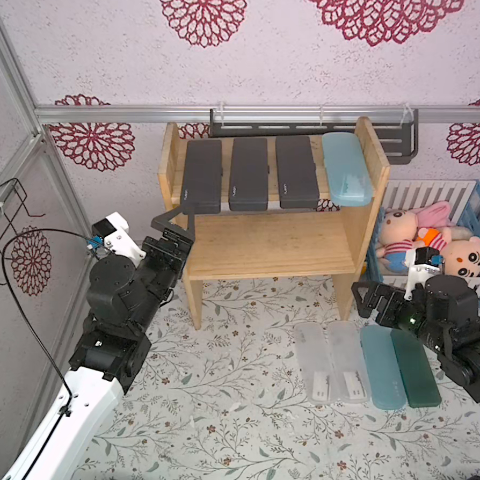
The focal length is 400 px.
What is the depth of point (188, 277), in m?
0.887
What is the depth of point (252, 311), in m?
1.082
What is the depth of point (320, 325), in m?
1.044
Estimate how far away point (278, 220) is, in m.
1.000
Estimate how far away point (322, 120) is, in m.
0.951
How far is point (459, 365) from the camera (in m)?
0.531
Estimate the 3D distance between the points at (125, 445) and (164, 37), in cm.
86.7
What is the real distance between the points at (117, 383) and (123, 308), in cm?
9.3
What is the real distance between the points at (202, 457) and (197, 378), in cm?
18.2
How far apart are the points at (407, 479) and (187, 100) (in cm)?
96.3
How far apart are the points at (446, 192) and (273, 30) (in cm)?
63.7
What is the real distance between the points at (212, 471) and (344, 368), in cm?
38.2
